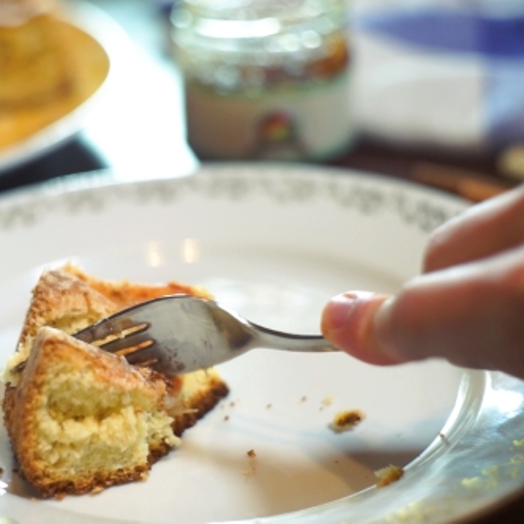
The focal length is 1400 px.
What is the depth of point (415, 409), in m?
0.482
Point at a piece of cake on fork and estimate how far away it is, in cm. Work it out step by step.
Pixel: (93, 390)
Edges: (71, 265), (108, 486)
Size in pixels = √((108 - 71)² + (486 - 265)²) = 224 px
Real size ≈ 7.3 cm
Depth = focal length × real size / size in pixels = 1400 × 7.3 / 224 = 45.6 cm
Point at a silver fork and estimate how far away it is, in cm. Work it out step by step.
Pixel: (188, 333)
Edges: (78, 333), (336, 349)
Size in pixels = √((336 - 78)² + (349 - 333)²) = 258 px
Real size ≈ 8.9 cm
Depth = focal length × real size / size in pixels = 1400 × 8.9 / 258 = 48.3 cm
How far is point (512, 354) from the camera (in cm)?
37.7
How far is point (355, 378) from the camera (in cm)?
50.1
